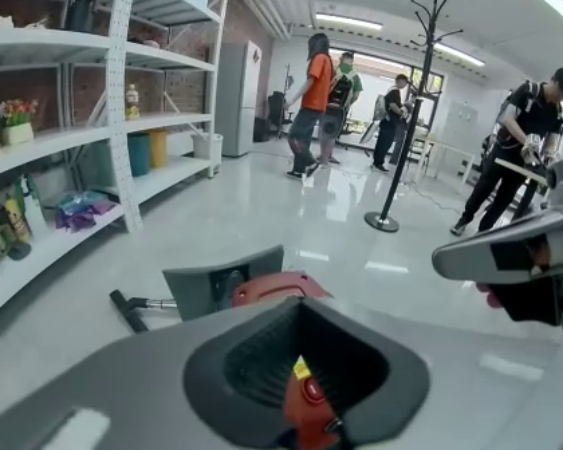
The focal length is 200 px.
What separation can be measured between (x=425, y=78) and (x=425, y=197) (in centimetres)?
164.5

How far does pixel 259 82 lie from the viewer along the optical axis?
12.286 ft

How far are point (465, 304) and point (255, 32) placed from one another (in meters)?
4.692

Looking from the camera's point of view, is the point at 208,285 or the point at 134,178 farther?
the point at 134,178

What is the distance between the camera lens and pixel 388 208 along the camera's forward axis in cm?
135.0

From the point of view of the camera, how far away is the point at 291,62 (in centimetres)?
393.1

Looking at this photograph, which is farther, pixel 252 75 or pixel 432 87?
pixel 432 87

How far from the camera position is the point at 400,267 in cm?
101.4

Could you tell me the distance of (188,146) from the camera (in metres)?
2.225

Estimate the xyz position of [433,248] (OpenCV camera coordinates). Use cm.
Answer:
(105.6, 18.6, 119.9)

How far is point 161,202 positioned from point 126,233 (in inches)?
15.24

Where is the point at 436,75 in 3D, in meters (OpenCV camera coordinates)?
(3.705, -3.582, 3.304)

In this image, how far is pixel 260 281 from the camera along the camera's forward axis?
34.0 cm

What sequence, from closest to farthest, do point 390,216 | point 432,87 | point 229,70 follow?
point 390,216 → point 229,70 → point 432,87

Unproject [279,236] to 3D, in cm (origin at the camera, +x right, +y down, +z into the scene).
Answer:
(-1.2, 6.7, 117.4)

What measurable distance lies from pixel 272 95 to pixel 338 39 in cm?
206.5

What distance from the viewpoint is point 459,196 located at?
2448 mm

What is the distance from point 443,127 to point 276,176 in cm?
450.9

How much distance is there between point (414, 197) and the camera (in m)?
2.062

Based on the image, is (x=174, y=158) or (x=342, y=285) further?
(x=174, y=158)

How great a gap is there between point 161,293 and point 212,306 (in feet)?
1.544

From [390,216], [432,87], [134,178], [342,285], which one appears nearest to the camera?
[342,285]

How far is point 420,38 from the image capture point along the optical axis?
2379mm
